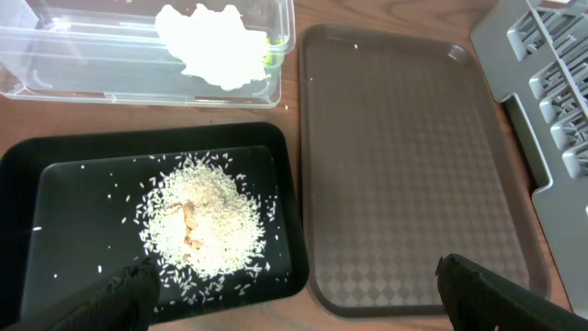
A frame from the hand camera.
how far left or right do the fingers have to go to be in line with the black tray at 53,192
Measure in inches. Reply in plain English. -> 9.8 in left, roughly.
How much more must the gripper move forward for its fingers to be level with the black tray at 53,192 (inches)? Reply in plain English. -> 7.5 in more.
